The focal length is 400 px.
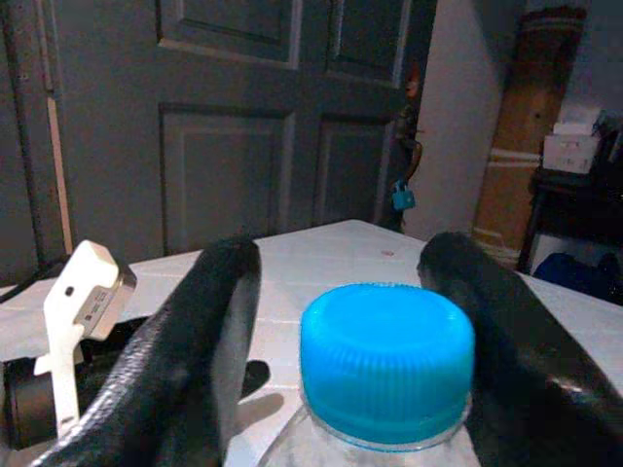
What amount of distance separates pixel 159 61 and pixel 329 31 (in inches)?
14.85

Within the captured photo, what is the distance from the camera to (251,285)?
3.49 inches

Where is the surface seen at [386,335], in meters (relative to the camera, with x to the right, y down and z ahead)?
(0.012, 0.016, 0.061)

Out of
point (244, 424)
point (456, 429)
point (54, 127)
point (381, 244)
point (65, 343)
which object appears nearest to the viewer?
point (456, 429)

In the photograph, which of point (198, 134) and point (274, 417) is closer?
point (274, 417)

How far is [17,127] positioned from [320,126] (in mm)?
518

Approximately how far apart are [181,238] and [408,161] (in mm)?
693

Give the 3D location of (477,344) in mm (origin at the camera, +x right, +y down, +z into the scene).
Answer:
(30, 20, 70)

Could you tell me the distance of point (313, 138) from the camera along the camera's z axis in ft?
2.655

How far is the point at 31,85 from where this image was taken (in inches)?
18.42

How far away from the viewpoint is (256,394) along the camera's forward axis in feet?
1.155

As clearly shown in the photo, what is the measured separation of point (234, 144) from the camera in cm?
67.3

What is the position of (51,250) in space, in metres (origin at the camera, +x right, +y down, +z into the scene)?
(-0.338, 0.028, 0.519)

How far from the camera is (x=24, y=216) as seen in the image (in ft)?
1.614

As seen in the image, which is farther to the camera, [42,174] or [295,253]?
[295,253]

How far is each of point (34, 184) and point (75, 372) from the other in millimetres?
383

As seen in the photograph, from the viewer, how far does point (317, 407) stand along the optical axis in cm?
6.4

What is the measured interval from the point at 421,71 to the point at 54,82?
34.57 inches

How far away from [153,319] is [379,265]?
65.0 cm

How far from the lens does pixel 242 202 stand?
2.332ft

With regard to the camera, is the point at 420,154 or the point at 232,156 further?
the point at 420,154

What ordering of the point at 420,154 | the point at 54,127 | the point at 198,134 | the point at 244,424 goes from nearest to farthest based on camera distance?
the point at 244,424
the point at 54,127
the point at 198,134
the point at 420,154

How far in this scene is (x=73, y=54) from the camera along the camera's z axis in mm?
482
